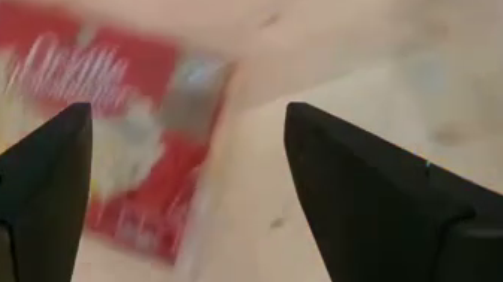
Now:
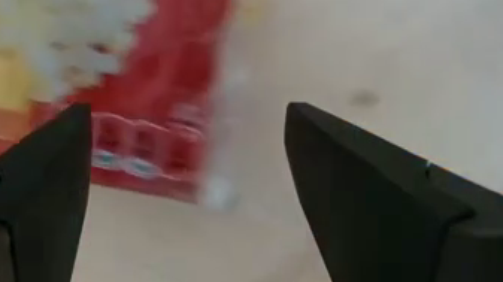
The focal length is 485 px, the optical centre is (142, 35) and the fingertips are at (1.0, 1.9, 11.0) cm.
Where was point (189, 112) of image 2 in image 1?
[178, 213]
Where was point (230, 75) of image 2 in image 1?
[205, 196]
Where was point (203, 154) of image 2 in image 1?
[181, 238]
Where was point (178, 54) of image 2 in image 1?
[175, 180]
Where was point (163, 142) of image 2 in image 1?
[162, 226]
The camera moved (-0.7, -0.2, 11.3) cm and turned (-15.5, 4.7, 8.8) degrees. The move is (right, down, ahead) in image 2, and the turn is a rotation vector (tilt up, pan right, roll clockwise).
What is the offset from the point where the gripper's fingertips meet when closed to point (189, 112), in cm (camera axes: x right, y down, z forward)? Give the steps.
In image 1: (178, 213)
Lens distortion: small
With the camera's turn undone = (178, 213) rotated by (15.5, -4.7, -8.8) degrees = (153, 70)
Disparity in y = 70 - 112 = -42 px
Pixels from centre = 70 - 35 = 35 px
Depth = (focal length * move down - pixels from centre * move ahead) / disparity = (485 * (-0.2) - 35 * 11.3) / (-42) = (-97 - 395.5) / (-42) = -492.5 / (-42) = 11.7 cm
Right of the camera = (x - centre x) * depth / focal length = (189 - 142) * 11.7 / 485 = 1.1 cm
Down from the camera = (y - centre y) * depth / focal length = (112 - 35) * 11.7 / 485 = 1.9 cm
Offset = (right, down, depth) - fingertips = (1.1, 1.9, 11.7) - (1.0, 1.9, 11.0) = (0.1, 0.0, 0.7) cm
Between the fingers? maybe
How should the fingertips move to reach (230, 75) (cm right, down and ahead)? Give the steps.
In image 1: (205, 196)
Lens distortion: small
With the camera's turn undone = (205, 196) rotated by (15.5, -4.7, -8.8) degrees = (176, 51)
Disparity in x = 176 - 230 = -54 px
Pixels from centre = 176 - 142 = 34 px
Depth = (focal length * move right - pixels from centre * move ahead) / disparity = (485 * (-0.7) - 34 * 11.3) / (-54) = (-339.5 - 384.2) / (-54) = -723.7 / (-54) = 13.4 cm
Right of the camera = (x - centre x) * depth / focal length = (230 - 142) * 13.4 / 485 = 2.4 cm
Down from the camera = (y - centre y) * depth / focal length = (75 - 35) * 13.4 / 485 = 1.1 cm
Offset = (right, down, depth) - fingertips = (2.4, 1.1, 13.4) - (1.0, 1.9, 11.0) = (1.4, -0.8, 2.4) cm
Between the fingers? no
